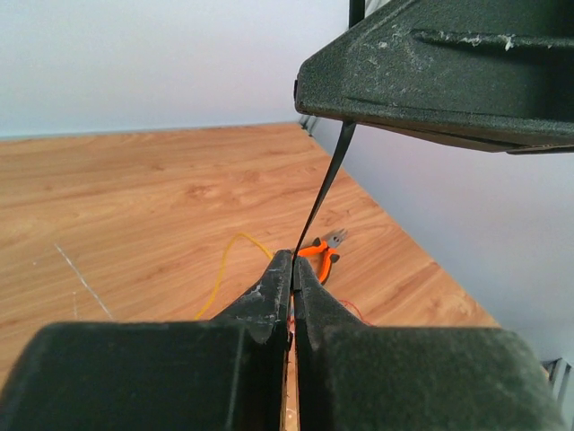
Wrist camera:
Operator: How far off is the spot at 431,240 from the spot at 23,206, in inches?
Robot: 28.0 inches
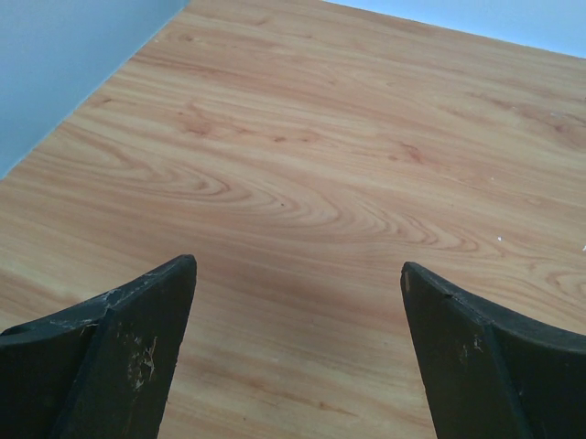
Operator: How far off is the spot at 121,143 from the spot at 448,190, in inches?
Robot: 10.5 inches
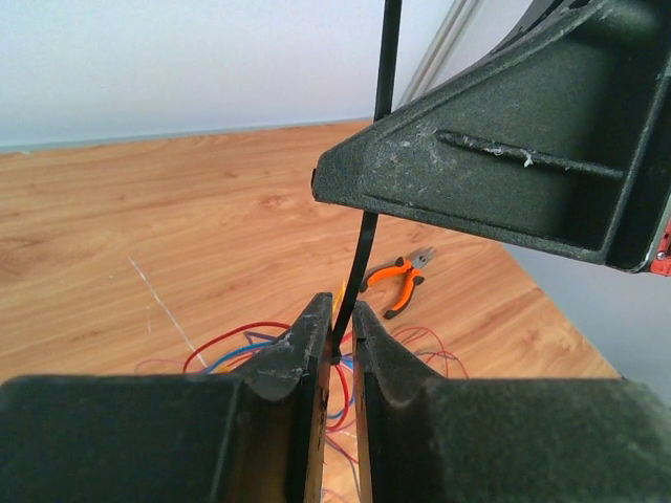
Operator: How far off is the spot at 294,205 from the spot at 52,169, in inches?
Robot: 11.8 inches
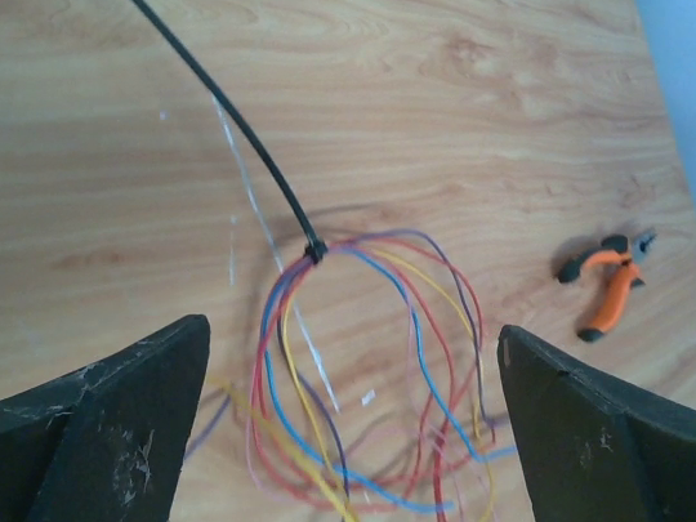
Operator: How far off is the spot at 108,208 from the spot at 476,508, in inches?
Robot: 9.7 inches
